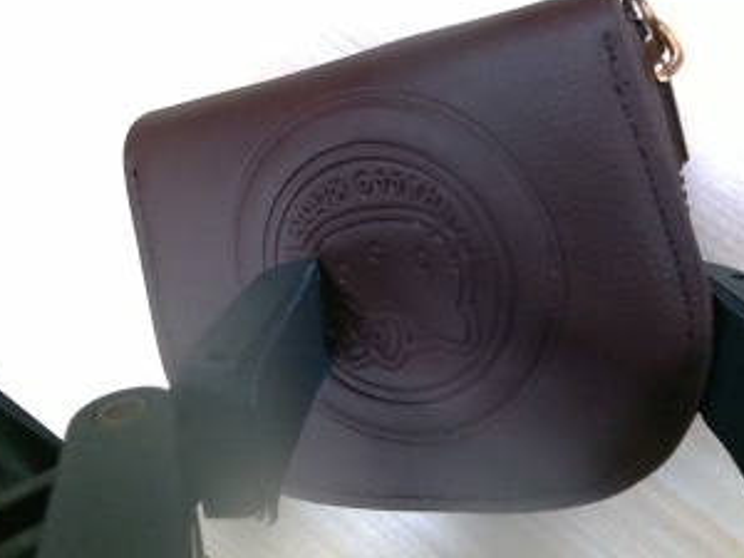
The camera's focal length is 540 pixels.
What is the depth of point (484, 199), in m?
0.087
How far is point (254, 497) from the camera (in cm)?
7.1
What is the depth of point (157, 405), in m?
0.066
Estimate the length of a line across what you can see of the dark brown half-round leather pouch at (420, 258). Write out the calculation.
Real span ≈ 8.7 cm
Endpoints: (365, 52), (488, 510)
Span in the image = sqrt((488 - 365)^2 + (510 - 52)^2) = 474 px
